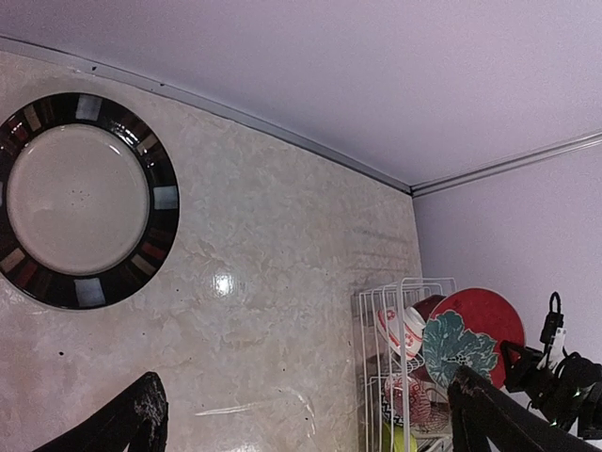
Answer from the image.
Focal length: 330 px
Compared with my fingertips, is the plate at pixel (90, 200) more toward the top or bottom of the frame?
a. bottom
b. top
b. top

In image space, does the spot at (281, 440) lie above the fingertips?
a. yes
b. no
b. no

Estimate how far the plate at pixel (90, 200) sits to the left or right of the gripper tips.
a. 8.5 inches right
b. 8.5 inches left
b. 8.5 inches left

